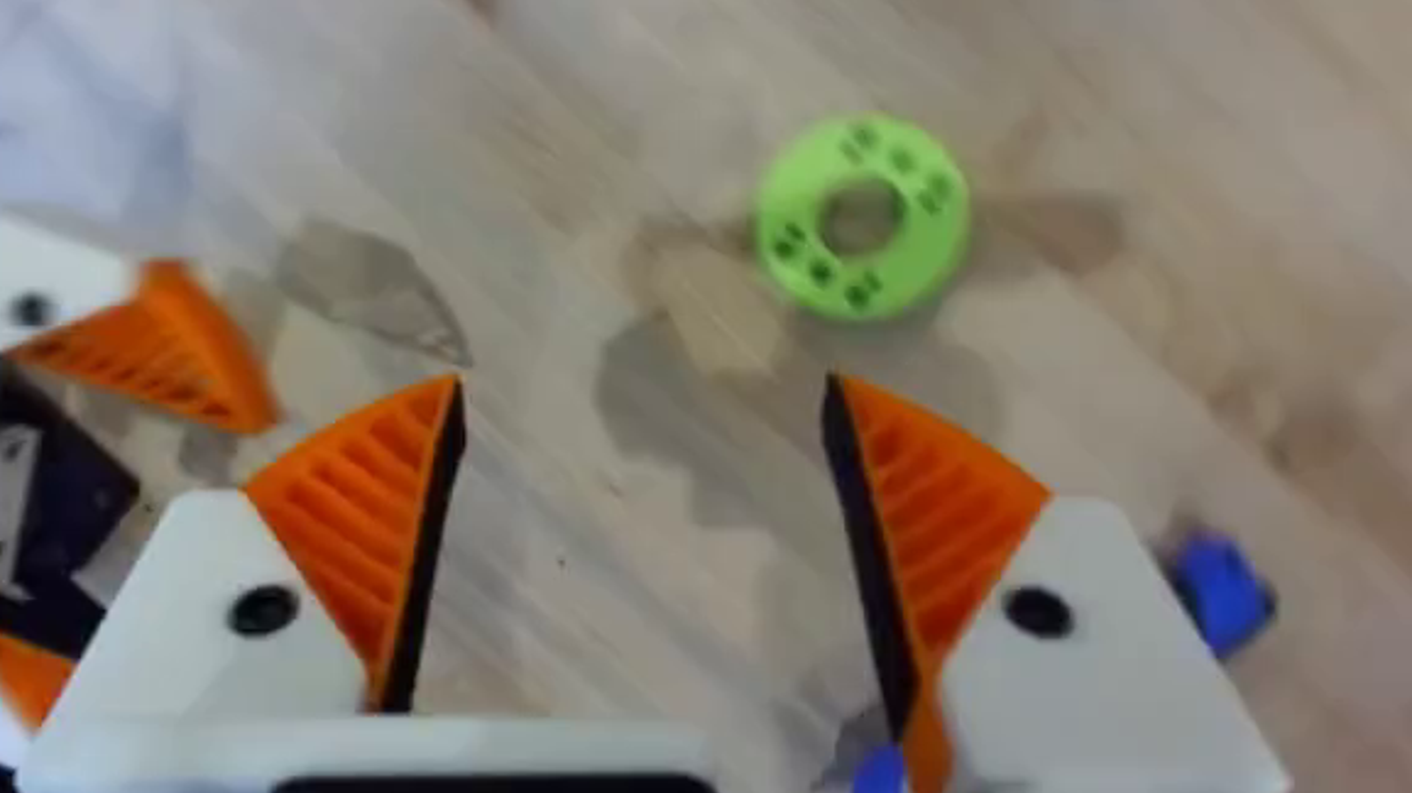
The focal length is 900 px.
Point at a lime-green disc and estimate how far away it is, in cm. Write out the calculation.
Location: (855, 150)
Endpoints: (759, 217), (967, 217)
Size in the image = 967 - 759 = 208 px
Physical size ≈ 8.6 cm
Distance from the camera = focal length * physical size / size in the image = 900 * 8.6 / 208 = 37.2 cm
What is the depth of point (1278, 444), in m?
0.39
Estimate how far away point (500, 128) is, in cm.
41.3
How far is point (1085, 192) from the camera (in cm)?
38.6
